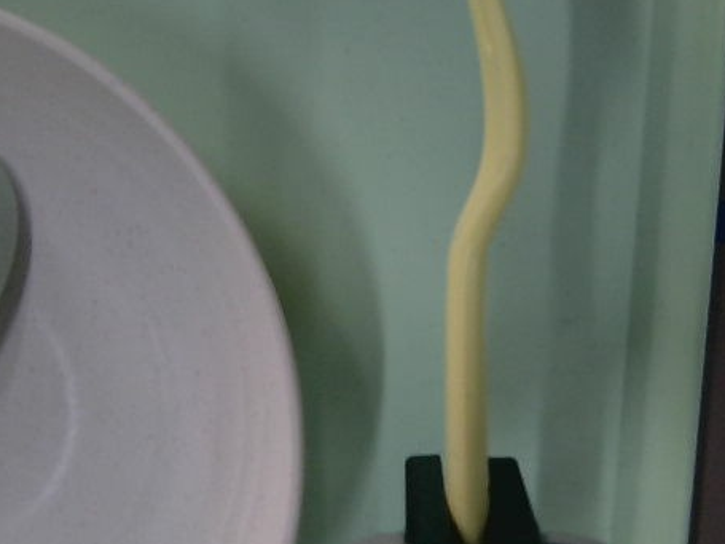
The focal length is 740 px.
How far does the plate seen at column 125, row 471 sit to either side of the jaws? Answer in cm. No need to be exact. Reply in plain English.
For the plate seen at column 125, row 471: 8 cm to the left.
